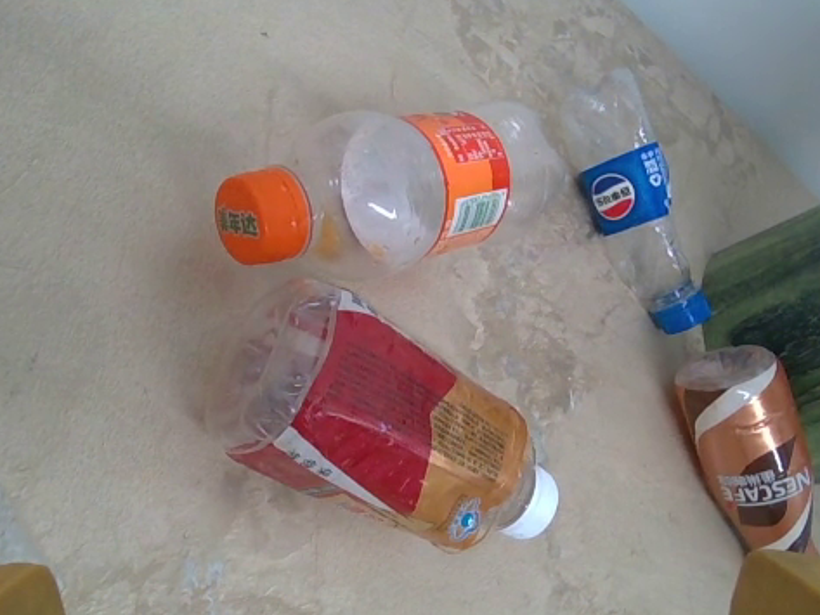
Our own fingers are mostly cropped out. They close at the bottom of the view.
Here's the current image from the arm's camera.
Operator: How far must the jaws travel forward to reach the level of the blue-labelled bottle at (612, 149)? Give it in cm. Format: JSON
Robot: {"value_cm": 33.1}
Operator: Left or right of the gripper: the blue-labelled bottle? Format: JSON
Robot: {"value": "right"}
